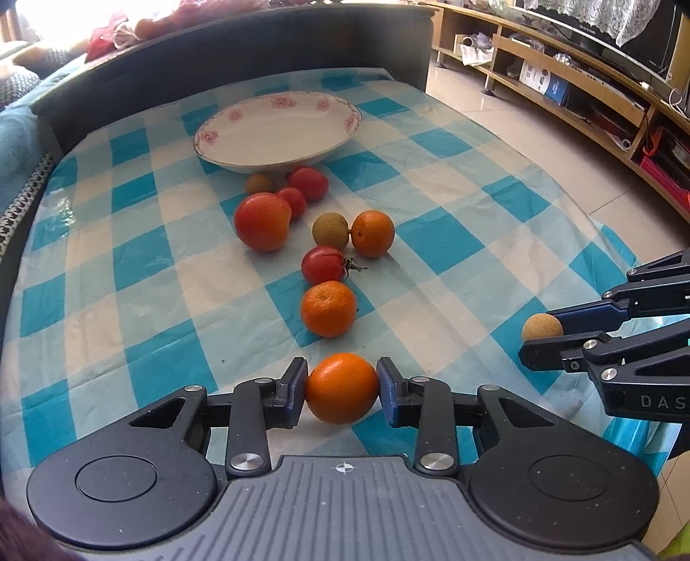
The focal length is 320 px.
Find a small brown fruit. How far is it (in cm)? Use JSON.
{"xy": [329, 230], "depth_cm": 22.6}
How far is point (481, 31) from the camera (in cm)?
112.1
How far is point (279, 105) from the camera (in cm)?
35.8
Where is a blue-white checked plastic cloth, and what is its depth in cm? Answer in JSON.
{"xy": [140, 297], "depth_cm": 20.9}
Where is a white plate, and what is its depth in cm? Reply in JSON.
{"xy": [274, 131], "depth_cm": 33.7}
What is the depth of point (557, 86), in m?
0.856
